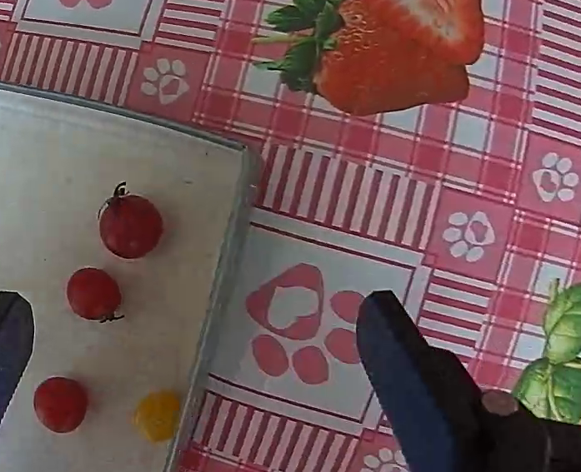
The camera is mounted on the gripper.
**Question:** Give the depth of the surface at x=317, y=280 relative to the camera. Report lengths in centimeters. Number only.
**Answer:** 18.5

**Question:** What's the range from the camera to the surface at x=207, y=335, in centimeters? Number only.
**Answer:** 15.7

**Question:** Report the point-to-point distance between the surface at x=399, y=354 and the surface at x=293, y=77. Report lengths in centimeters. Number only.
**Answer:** 12.0

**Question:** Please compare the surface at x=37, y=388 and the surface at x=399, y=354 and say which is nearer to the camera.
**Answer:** surface at x=399, y=354

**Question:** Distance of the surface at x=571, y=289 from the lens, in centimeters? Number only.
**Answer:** 17.4

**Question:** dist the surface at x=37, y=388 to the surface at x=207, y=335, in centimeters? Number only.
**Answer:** 8.3

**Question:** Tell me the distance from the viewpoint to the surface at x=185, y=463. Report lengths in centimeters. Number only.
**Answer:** 19.5

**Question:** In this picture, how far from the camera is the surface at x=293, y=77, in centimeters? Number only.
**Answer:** 18.3

